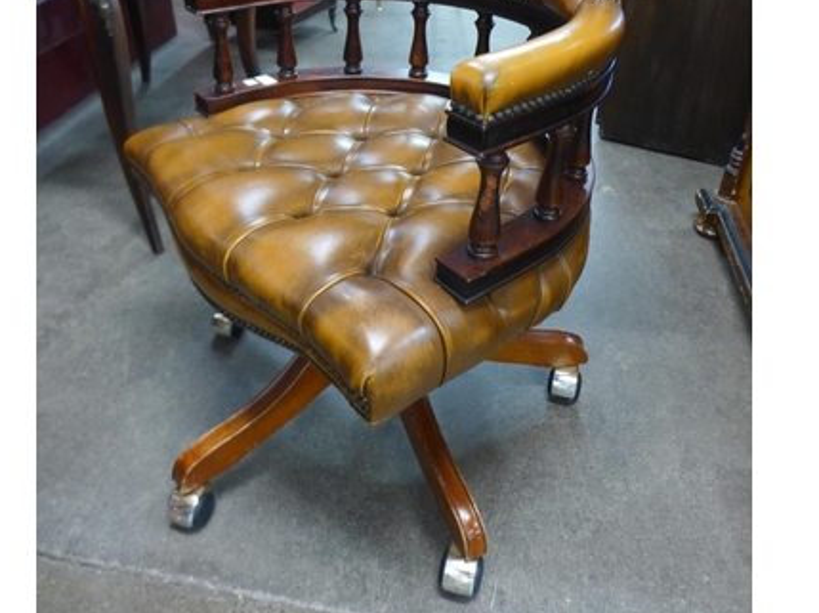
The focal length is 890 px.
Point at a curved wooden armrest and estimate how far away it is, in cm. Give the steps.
Position in the image: (539, 73)
Edge pixels: (461, 117), (623, 23)
Size in the image = sqrt((623 - 461)**2 + (117 - 23)**2) = 187 px
Physical size ~ 18.1 cm
Depth = focal length * physical size / size in the image = 890 * 18.1 / 187 = 86.1 cm
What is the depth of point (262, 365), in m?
1.50
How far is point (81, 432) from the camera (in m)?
1.37
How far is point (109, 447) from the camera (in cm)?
134.6
